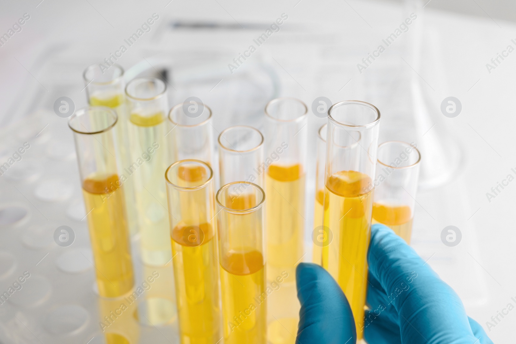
- The tube with yellow liquid at column 104, row 198: how wide? In millimetres, please. Tell me briefly.
- Around 13 mm, I'd say.
- the glass test tube at column 349, row 197 how wide
In millimetres, please. Tell me briefly.
- It's about 14 mm across.
- Quick check: width of the yellow liquid at column 349, row 237? In millimetres, please. Tell me briefly.
- About 15 mm, judging by the image.
- Depth to the glass test tube at column 349, row 197, please. In millimetres, please. Tell me briefly.
- About 211 mm.
